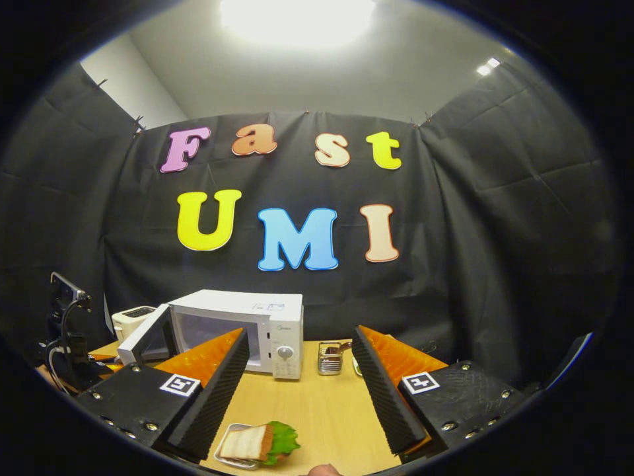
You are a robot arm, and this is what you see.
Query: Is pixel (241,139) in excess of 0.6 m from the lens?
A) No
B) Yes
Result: B
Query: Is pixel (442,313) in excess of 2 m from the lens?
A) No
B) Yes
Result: A
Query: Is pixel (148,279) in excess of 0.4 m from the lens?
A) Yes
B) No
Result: A
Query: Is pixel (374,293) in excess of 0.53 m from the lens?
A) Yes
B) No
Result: A
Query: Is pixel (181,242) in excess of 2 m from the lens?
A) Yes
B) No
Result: B
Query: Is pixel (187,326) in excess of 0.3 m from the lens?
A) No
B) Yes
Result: B
